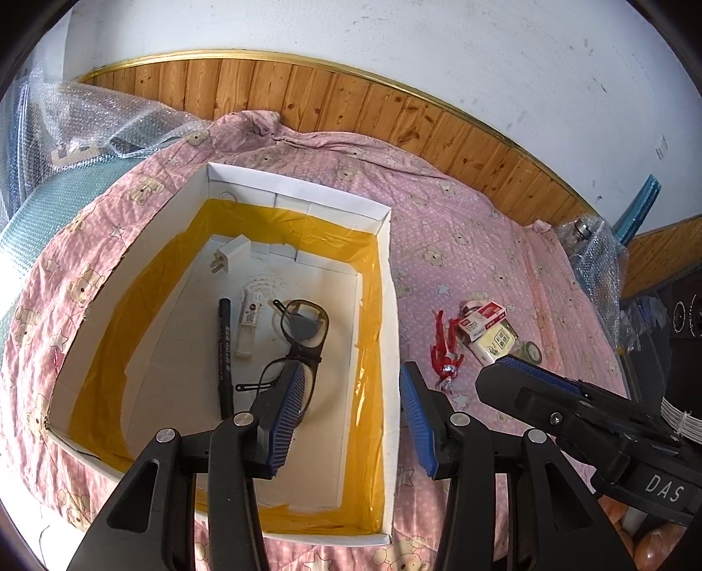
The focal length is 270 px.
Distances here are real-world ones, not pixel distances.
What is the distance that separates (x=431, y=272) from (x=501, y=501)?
14.73 inches

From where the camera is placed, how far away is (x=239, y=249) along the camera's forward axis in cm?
31.2

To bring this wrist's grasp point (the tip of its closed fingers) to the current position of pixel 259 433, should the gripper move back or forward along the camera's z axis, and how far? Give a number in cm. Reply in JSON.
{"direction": "back", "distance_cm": 5.6}

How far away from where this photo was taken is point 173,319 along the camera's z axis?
25.8cm

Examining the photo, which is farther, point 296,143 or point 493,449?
point 296,143

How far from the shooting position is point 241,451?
2.53 inches

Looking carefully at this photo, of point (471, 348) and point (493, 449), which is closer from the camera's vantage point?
point (493, 449)

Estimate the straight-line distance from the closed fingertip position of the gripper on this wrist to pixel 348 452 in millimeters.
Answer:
155

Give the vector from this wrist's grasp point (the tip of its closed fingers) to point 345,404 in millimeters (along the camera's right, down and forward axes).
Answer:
(-6, 77, 138)

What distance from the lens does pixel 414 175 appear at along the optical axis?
0.63 metres

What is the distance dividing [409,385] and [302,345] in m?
0.20

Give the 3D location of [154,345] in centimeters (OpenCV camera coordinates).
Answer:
(-21.2, 5.2, 23.0)

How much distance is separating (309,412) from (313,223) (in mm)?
213

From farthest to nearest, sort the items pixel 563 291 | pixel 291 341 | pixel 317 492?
pixel 563 291 → pixel 291 341 → pixel 317 492

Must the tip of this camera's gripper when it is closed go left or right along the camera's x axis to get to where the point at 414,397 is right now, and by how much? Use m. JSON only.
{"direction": "right", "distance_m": 0.025}

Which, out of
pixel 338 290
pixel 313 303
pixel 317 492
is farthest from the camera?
pixel 338 290

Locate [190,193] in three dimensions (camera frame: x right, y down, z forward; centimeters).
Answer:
(-17.1, -11.1, 23.4)

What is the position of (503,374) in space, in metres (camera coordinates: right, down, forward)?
(0.062, 0.031, 0.094)

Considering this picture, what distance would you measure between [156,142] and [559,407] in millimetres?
733

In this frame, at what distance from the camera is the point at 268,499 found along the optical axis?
0.19m

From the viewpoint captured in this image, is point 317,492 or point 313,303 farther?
point 313,303

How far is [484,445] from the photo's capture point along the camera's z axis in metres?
0.06

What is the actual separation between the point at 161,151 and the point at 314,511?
607mm

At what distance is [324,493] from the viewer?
206 mm

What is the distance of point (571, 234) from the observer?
644 mm

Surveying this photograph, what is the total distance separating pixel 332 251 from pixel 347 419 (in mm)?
205

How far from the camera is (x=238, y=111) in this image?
0.51 m
